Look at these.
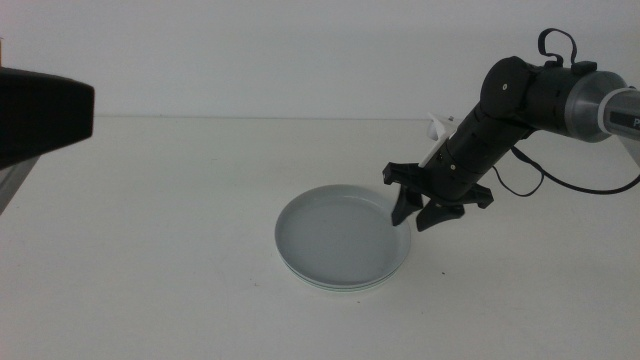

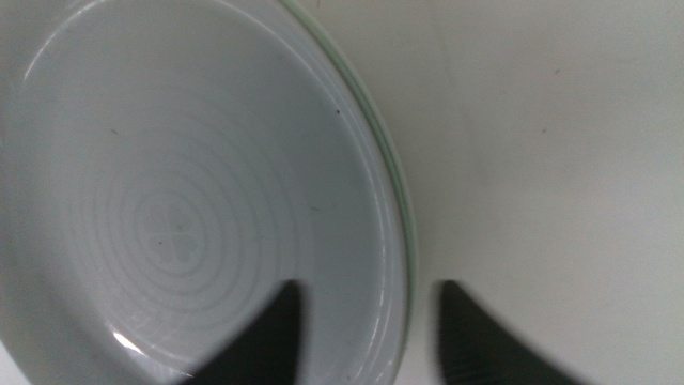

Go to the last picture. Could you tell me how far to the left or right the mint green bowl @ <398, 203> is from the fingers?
0.012 m to the right
